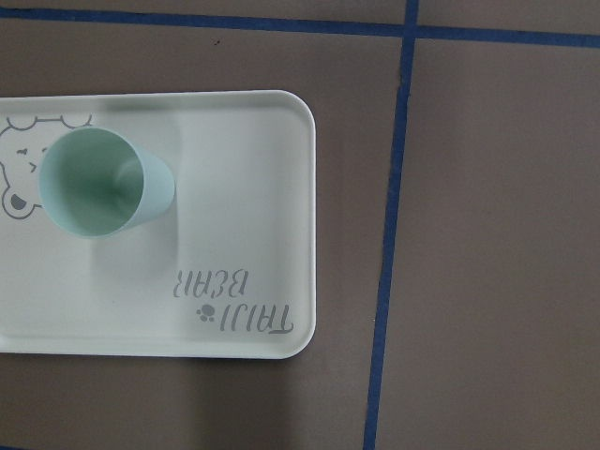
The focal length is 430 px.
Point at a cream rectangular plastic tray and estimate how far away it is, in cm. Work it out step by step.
Location: (211, 280)
Edges: (157, 94), (157, 355)
Size in pixels = 355 - 94 = 261 px
Physical size ≈ 22.6 cm
Distance from the camera = focal length * physical size / size in pixels = 430 * 22.6 / 261 = 37.2 cm
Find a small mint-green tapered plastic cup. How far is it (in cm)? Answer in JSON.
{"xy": [105, 187], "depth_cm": 36.6}
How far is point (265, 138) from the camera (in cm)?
36.7
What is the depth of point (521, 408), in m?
0.364
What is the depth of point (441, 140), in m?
0.358
